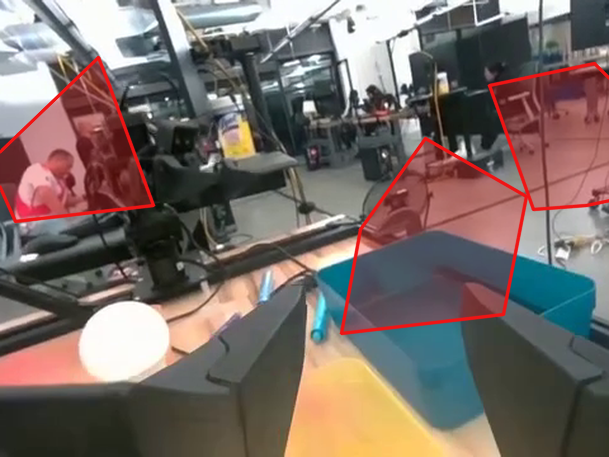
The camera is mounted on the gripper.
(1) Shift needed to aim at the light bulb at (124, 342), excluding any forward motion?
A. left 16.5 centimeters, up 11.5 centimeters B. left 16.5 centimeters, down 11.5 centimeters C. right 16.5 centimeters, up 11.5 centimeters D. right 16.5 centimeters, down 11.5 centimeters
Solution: B
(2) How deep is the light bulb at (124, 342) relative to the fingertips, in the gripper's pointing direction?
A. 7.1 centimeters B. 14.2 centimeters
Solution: B
